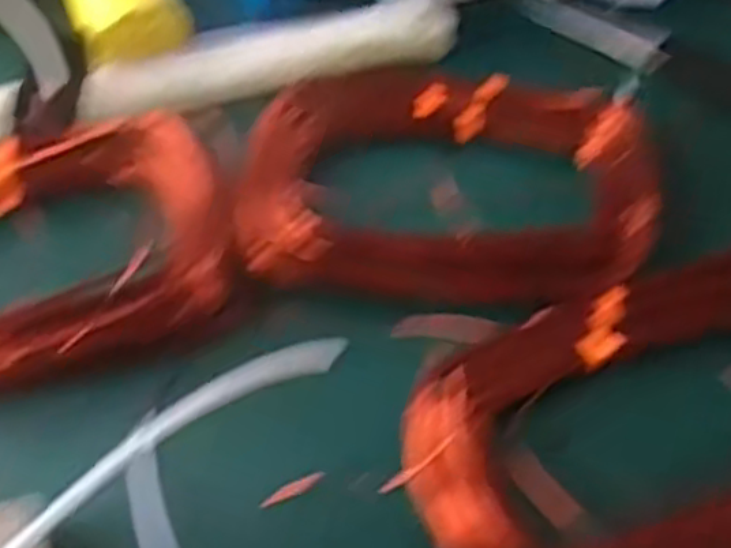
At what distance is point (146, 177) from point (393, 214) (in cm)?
10.8

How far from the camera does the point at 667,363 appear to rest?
353mm

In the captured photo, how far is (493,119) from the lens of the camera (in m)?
0.427

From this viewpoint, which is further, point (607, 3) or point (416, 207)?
point (607, 3)

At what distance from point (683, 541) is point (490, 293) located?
0.125 meters

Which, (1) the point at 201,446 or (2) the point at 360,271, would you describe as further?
(2) the point at 360,271

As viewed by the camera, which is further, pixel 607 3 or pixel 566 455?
pixel 607 3

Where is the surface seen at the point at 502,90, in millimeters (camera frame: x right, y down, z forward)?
(63, -85, 427)

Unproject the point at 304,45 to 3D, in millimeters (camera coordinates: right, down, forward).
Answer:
(-29, -111, 454)

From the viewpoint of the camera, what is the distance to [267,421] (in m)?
0.367

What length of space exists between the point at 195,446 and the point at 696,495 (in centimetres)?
18.2

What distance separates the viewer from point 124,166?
0.409 metres

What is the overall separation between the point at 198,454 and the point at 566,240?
6.77 inches

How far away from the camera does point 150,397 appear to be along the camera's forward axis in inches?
14.61

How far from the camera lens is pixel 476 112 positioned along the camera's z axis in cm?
42.9

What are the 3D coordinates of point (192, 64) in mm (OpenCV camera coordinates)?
(-82, -100, 448)

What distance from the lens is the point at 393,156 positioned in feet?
1.392

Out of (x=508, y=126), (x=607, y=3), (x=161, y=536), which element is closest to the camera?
(x=161, y=536)

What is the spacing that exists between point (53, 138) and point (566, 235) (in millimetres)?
231

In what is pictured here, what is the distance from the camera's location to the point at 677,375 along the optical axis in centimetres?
34.6

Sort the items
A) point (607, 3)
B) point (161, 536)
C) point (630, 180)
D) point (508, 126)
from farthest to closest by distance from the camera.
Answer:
1. point (607, 3)
2. point (508, 126)
3. point (630, 180)
4. point (161, 536)

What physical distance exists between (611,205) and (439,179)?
0.080 metres

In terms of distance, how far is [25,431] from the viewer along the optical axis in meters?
0.353
